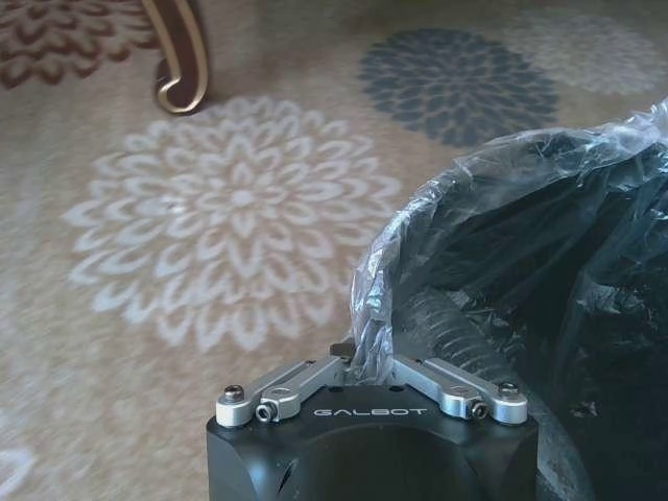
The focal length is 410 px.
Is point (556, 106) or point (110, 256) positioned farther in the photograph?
point (556, 106)

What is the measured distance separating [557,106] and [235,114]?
579 millimetres

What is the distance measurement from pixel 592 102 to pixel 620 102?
0.058 metres

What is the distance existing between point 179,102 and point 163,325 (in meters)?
0.372

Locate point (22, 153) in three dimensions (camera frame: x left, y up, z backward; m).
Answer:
(0.454, 0.149, -0.591)

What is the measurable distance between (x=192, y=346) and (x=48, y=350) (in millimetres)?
152

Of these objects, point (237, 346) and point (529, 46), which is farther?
point (529, 46)

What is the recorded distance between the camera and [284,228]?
0.554 meters

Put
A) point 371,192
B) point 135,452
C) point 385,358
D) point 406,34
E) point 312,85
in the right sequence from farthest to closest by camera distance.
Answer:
point 406,34 > point 312,85 > point 371,192 > point 135,452 > point 385,358

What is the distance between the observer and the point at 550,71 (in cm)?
81.3

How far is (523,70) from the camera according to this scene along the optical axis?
808 mm

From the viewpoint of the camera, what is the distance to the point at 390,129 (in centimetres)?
68.0

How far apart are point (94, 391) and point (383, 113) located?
1.902ft

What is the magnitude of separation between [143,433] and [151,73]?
60.1 cm

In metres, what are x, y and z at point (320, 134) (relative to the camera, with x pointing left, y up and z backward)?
(0.024, 0.197, -0.662)

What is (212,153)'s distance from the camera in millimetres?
621

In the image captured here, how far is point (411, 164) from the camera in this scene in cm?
64.0

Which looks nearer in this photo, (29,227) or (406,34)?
(29,227)

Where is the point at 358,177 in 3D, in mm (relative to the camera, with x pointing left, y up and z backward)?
(-34, 117, -615)

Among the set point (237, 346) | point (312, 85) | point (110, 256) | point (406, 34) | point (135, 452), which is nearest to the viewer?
point (135, 452)

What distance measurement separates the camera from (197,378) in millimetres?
437

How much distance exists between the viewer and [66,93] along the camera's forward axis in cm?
67.1

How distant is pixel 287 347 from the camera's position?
46.4cm
